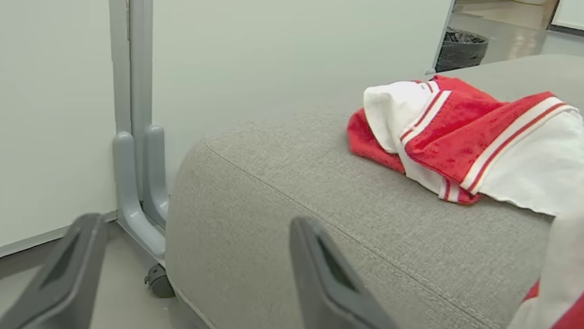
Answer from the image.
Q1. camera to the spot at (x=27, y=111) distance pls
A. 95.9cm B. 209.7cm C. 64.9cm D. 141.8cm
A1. C

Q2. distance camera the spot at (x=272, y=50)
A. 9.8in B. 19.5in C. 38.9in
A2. C

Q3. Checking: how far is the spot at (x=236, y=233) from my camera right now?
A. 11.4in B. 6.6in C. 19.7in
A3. C

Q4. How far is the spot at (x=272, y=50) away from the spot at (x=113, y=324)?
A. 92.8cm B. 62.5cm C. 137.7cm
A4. B

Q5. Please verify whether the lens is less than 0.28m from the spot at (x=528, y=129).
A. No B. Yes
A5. A

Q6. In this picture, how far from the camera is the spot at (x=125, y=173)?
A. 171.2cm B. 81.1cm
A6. B

